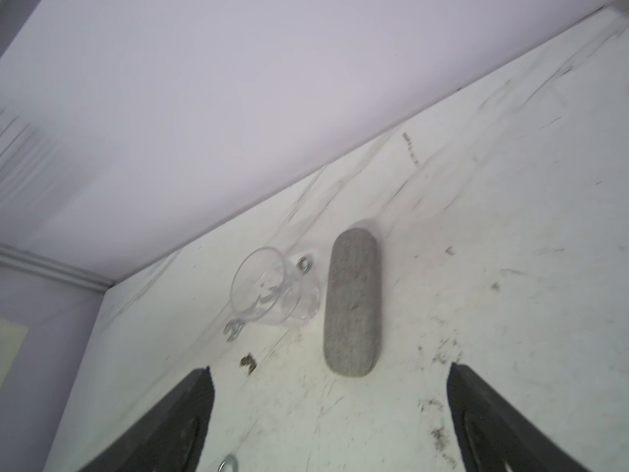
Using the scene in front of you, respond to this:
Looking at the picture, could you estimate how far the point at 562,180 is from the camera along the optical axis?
0.850 feet

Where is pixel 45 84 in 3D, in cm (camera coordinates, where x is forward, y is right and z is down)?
(36.4, -35.5, -18.8)

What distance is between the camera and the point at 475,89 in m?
0.36

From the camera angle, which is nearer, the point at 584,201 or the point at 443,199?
the point at 584,201

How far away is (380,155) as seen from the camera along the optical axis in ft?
1.34

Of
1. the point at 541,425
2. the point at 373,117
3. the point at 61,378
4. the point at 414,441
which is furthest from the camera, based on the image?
the point at 61,378

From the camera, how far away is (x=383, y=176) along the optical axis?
38.9 cm

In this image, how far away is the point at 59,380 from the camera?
636mm

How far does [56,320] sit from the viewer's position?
67.4 centimetres

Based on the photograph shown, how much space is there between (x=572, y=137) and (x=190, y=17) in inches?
17.63

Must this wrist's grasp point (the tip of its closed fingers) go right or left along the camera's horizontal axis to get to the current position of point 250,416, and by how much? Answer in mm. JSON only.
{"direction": "left", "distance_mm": 84}

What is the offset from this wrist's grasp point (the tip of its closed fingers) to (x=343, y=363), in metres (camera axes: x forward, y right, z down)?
(0.180, 0.026, 0.075)

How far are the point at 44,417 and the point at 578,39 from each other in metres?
1.11

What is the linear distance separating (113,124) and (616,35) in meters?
0.67

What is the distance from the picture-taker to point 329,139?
45.3 cm

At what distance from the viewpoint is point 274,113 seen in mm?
410

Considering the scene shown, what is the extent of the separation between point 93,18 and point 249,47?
0.17m

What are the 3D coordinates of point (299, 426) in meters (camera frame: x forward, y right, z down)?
(0.306, -0.016, 0.201)

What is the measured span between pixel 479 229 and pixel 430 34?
0.25m

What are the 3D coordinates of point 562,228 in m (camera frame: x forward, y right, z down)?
(0.243, 0.240, -0.007)

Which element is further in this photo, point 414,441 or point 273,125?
point 273,125

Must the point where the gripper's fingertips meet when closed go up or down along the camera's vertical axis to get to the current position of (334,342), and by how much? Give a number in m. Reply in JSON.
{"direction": "down", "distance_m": 0.058}

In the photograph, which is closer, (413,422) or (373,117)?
(413,422)

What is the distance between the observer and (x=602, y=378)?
19.4 centimetres

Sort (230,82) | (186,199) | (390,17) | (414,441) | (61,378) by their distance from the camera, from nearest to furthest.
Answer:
(414,441) < (390,17) < (230,82) < (186,199) < (61,378)

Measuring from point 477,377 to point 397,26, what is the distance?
0.39 metres

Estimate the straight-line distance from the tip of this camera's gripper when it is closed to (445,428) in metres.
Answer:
0.21
